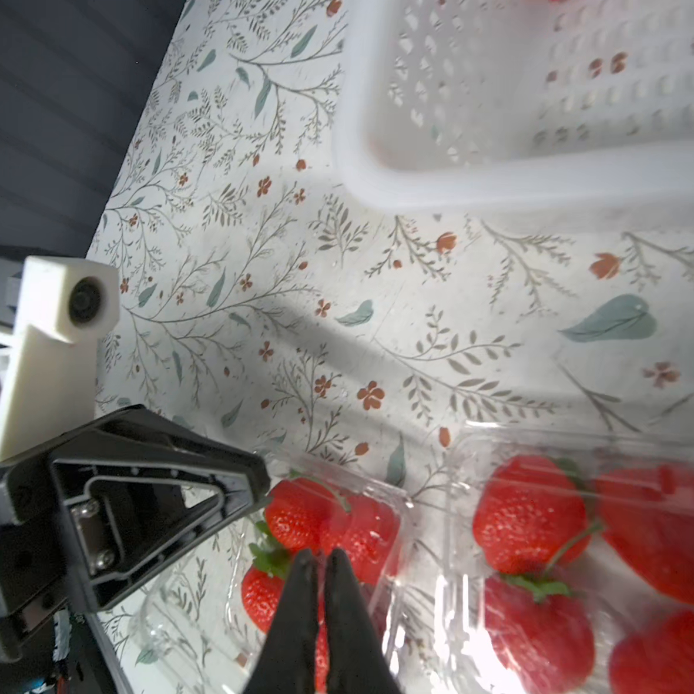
What is the distance that the fingertips are from the strawberries at pixel (x=529, y=513)? (in inches)
Answer:
About 3.6 in
